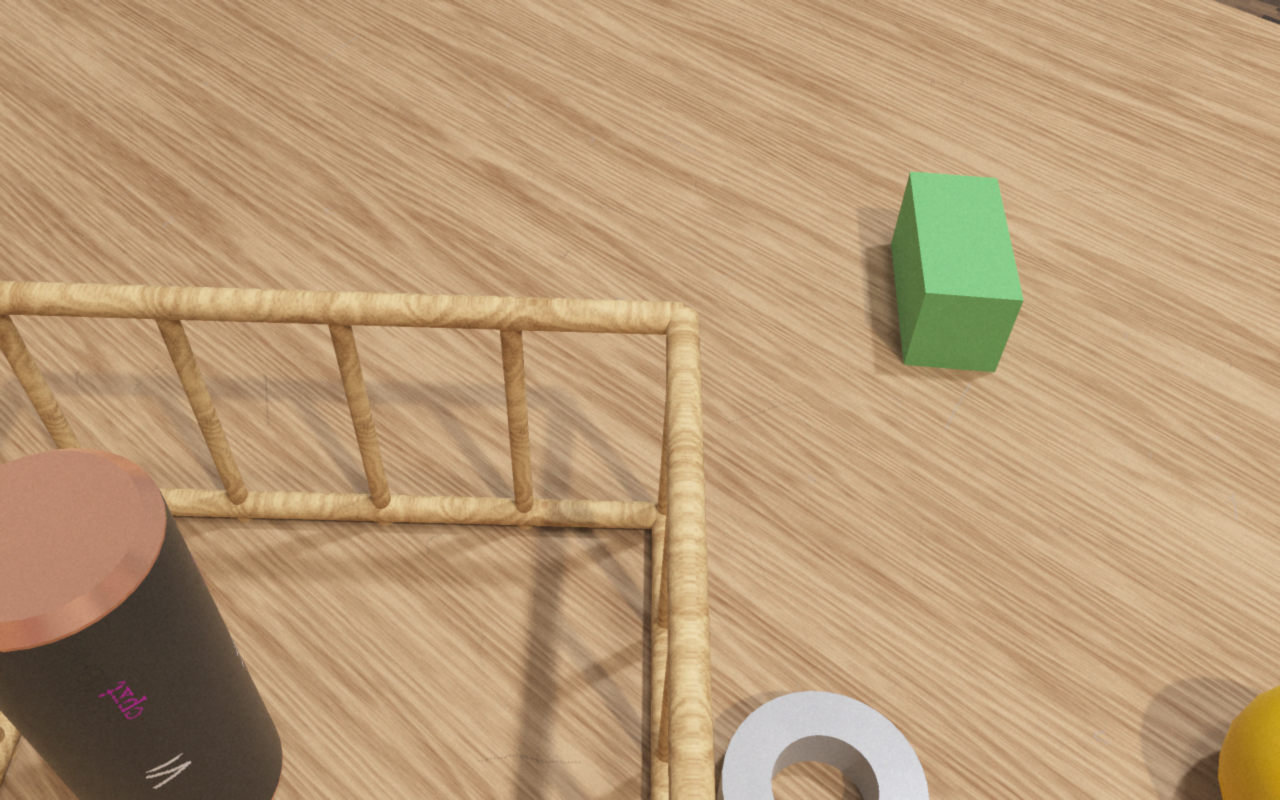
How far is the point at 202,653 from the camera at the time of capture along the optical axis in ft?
0.89

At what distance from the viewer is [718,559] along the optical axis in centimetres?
40.1

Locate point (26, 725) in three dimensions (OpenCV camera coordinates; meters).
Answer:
(-0.142, 0.075, 0.255)

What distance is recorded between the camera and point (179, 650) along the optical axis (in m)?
0.26

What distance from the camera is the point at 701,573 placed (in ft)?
0.87

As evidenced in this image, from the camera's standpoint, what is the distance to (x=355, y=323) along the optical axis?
0.33m

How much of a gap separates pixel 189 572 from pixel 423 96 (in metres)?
0.38

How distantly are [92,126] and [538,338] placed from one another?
0.28 meters

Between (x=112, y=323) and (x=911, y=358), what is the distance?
1.111 feet

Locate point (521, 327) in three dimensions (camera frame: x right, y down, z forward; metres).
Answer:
(-0.035, -0.021, 0.326)

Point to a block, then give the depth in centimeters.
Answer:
(954, 272), 44.6 centimeters

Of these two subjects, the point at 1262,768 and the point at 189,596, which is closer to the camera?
the point at 189,596

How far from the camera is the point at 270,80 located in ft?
1.95

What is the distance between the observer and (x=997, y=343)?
1.491 ft

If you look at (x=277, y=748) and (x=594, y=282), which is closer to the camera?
(x=277, y=748)

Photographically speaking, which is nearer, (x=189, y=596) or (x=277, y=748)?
(x=189, y=596)

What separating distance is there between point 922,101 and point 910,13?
9.3cm

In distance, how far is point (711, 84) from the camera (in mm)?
605
